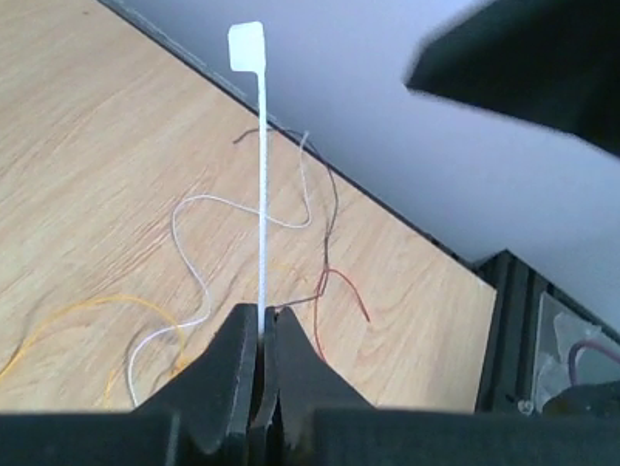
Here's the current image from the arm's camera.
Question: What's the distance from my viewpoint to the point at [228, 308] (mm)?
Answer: 502 millimeters

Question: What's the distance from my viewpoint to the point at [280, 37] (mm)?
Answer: 701 millimeters

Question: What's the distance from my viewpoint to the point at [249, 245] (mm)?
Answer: 557 millimeters

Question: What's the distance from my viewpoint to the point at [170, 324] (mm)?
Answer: 464 millimeters

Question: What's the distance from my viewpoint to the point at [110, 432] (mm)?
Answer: 33 millimeters

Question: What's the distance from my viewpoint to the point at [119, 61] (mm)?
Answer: 617 millimeters

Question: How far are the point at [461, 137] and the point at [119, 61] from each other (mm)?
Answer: 384 millimeters

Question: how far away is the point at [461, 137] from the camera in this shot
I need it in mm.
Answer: 703 millimeters

